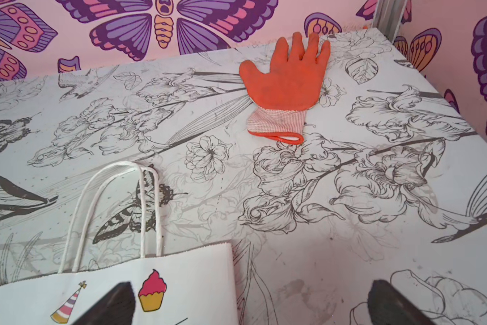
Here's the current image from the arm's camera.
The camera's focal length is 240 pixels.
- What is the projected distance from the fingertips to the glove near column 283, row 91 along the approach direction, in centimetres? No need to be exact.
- About 27 centimetres, forward only.
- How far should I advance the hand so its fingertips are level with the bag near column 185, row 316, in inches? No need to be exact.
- Looks like 2 inches.
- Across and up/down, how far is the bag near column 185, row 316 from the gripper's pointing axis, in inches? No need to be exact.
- Shift 2 inches to the left and 3 inches down.
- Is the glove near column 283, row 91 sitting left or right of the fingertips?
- I'd say right.
